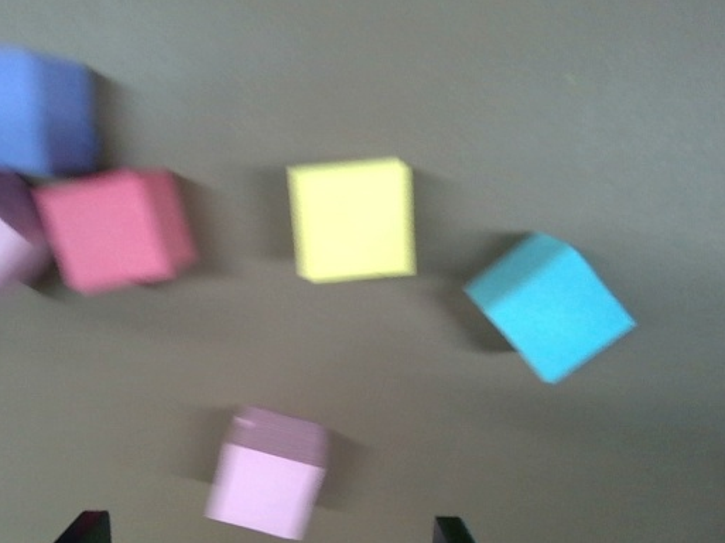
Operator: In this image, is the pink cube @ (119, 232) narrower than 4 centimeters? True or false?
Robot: false
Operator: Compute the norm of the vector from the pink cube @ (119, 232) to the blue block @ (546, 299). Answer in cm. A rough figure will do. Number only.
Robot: 24
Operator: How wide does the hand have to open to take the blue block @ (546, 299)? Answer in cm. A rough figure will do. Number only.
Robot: 6
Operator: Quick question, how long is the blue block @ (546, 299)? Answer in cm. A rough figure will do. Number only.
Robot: 8
